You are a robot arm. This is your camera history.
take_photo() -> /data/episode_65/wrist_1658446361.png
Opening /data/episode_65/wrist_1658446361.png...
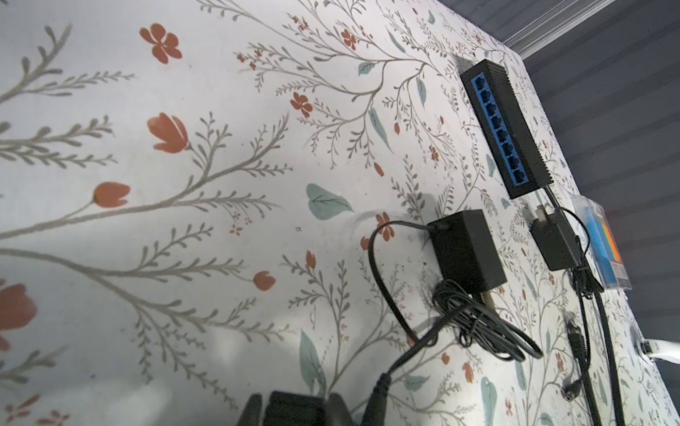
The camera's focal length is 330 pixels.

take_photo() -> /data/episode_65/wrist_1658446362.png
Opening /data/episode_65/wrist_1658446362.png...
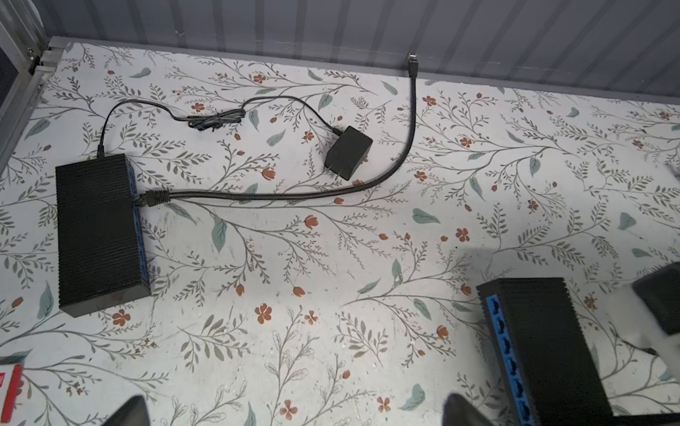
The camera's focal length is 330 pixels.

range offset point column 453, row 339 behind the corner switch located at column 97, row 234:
0.06 m
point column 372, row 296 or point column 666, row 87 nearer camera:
point column 372, row 296
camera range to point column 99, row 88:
0.38 m
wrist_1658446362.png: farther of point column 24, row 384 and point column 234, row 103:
point column 234, row 103
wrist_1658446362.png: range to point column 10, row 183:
0.30 m
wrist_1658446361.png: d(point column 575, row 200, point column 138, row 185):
0.64 m
